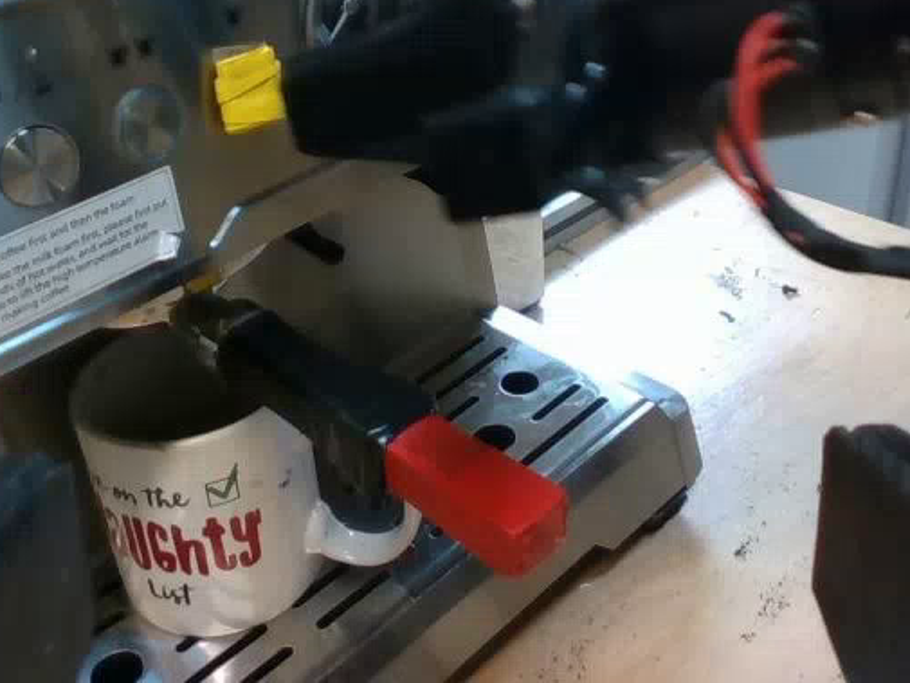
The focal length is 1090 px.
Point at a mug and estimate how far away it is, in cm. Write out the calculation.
Location: (220, 528)
Edge pixels: (71, 409), (308, 585)
Size in the image = √((308 − 71)² + (585 − 409)²) = 295 px
Real size ≈ 11.3 cm
Depth = focal length × real size ÷ size in the image = 1090 × 11.3 ÷ 295 = 41.8 cm
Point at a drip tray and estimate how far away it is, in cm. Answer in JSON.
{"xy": [409, 619], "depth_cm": 41.3}
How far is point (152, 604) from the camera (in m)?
0.407
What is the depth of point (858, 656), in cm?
10.9
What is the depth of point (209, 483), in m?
0.373
